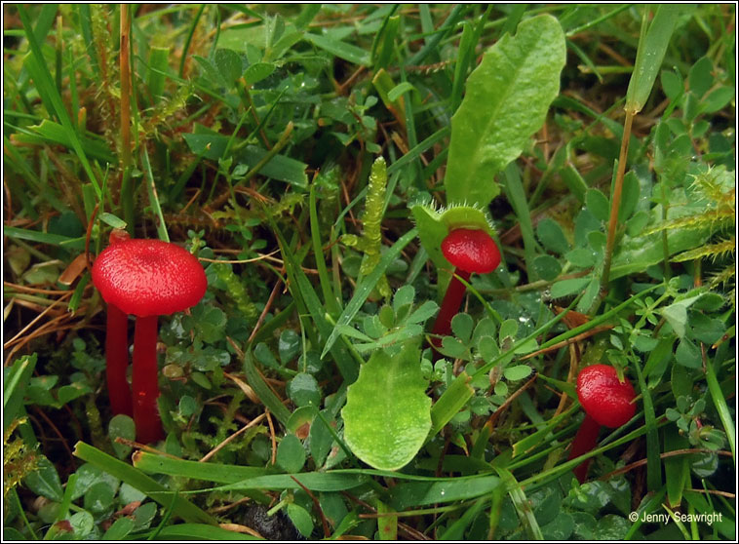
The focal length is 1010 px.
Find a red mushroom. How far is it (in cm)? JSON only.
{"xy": [147, 299], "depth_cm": 16.7}
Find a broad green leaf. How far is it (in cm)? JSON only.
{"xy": [503, 108], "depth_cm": 19.2}
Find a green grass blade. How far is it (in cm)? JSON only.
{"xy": [315, 309], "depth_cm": 18.5}
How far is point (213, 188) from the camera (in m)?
0.207
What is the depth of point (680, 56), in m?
0.239
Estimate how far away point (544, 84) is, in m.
0.189
